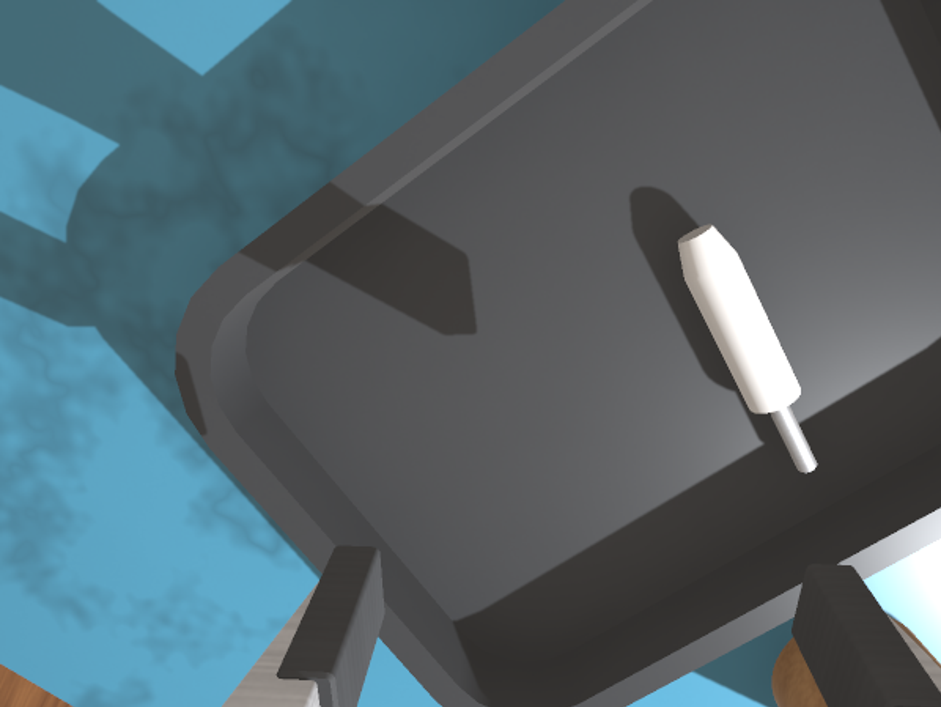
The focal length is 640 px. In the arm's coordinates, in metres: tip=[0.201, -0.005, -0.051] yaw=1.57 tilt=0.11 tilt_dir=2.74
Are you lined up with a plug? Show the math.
Plug: at (743, 334)
Going straight down, the gripper lands at: (563, 469)
Offset right in the image ≈ 0.031 m
Offset up in the image ≈ 0.033 m
Image right, in the arm's axes = (cos(yaw), sin(yaw)) = (cos(1.57), sin(1.57)) = (0.001, 1.000)
Image up, in the arm's axes = (-sin(yaw), cos(yaw)) = (-1.000, 0.001)
Move = offset right × image right + offset up × image up = 0.031 × (0.001, 1.000) + 0.033 × (-1.000, 0.001) = (-0.033, 0.031) m
Goal = tip + move = (0.201, -0.005) + (-0.033, 0.031) = (0.168, 0.026) m
Length of the move = √((-0.033)² + 0.031²) = 0.045 m
Lined up (within 0.02 m)? 0.045 ≥ 0.02, so no
